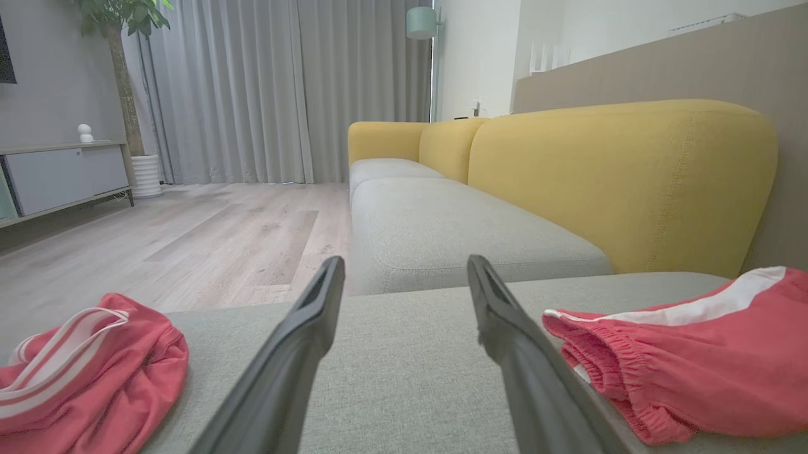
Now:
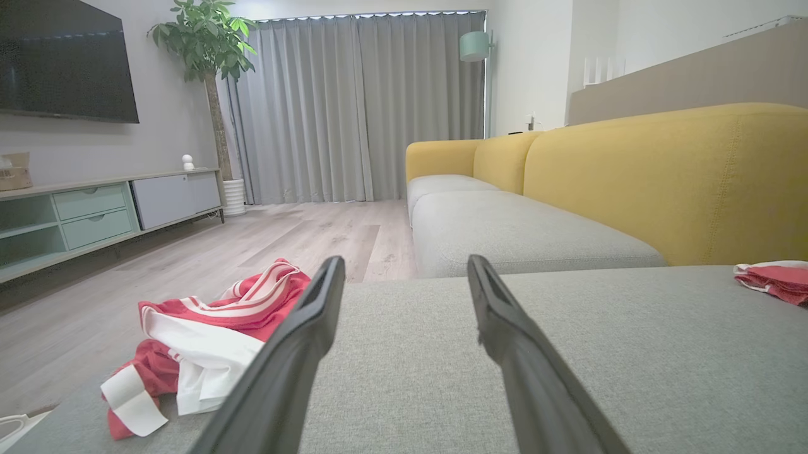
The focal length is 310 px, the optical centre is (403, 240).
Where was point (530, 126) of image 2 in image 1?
[476, 112]
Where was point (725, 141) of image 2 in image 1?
[678, 139]
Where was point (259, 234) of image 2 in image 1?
[175, 220]
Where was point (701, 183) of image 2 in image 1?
[650, 182]
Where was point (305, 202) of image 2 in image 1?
[236, 182]
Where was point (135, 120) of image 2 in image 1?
[11, 79]
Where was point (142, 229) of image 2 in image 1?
[21, 216]
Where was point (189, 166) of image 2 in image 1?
[87, 138]
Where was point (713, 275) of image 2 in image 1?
[670, 289]
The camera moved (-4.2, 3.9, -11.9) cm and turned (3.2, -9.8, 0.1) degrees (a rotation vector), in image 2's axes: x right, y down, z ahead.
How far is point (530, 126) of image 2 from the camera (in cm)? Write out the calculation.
Same point in image 1: (476, 112)
Lens distortion: small
With the camera's turn undone = (476, 112) rotated by (-3.2, 9.8, -0.1) degrees = (532, 125)
Disparity in x = 532 - 530 = 2 px, too small to triangulate
Depth by eye ~ 231.6 cm
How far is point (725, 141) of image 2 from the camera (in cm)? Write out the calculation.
Same point in image 1: (678, 139)
Lens distortion: too large to triangulate
Depth by eye ~ 63.5 cm
